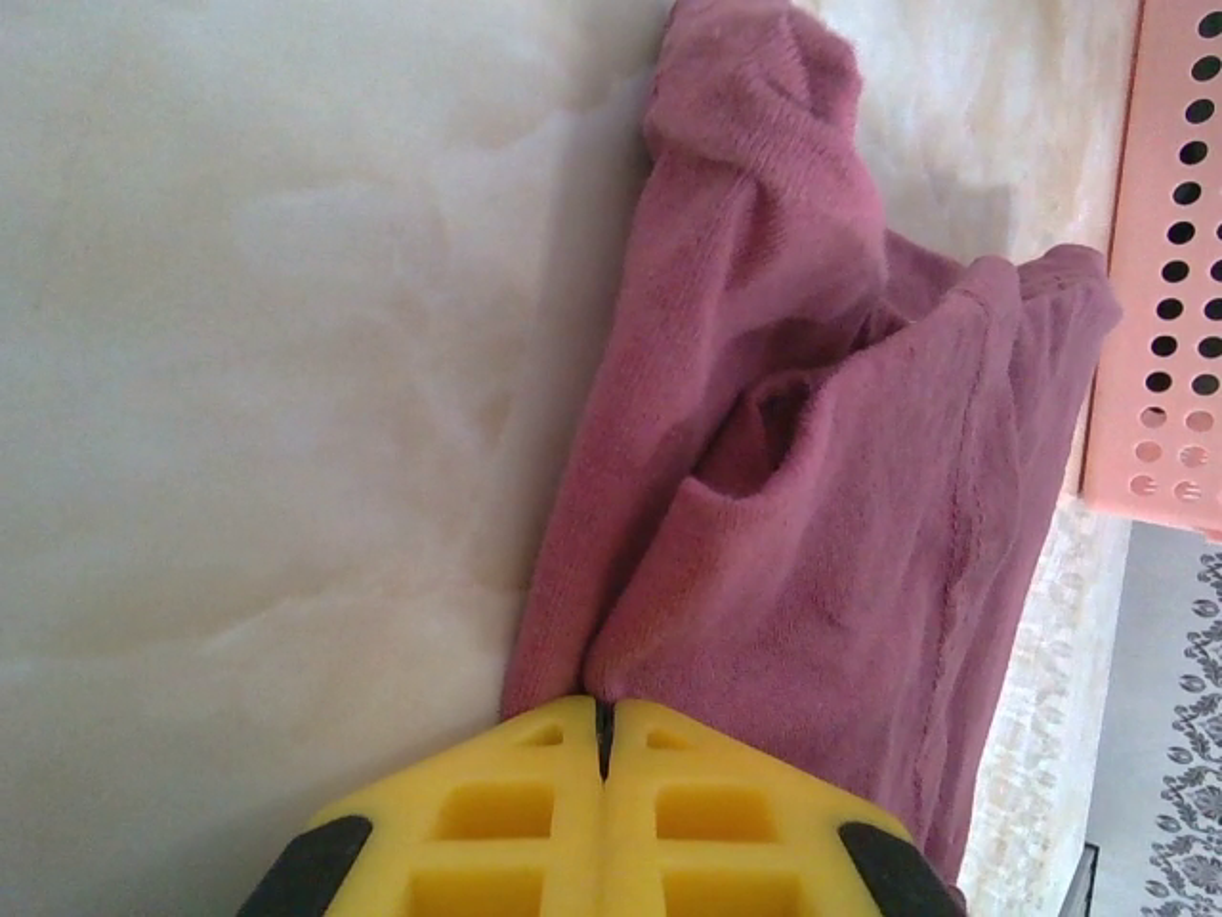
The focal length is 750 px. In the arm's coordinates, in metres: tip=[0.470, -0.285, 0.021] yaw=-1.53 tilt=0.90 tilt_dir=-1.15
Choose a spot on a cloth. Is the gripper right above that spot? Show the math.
Cloth: pixel (812, 482)
Where the gripper would land: (577, 726)
Gap right in the picture ≈ 0.034 m
Gap up in the picture ≈ 0.030 m
Picture right, in the arm's axes = (cos(yaw), sin(yaw)) = (cos(-1.53), sin(-1.53)) = (0.041, -0.999)
Picture up, in the arm's axes = (-sin(yaw), cos(yaw)) = (0.999, 0.041)
Move = gap right * picture right + gap up * picture up = 0.034 * (0.041, -0.999) + 0.030 * (0.999, 0.041) = (0.031, -0.033) m
Target = tip + move = (0.470, -0.285) + (0.031, -0.033) = (0.501, -0.318) m
Length of the move = sqrt(0.031^2 + (-0.033)^2) = 0.045 m
Lined up (within 0.02 m)? 0.045 >= 0.02, so no
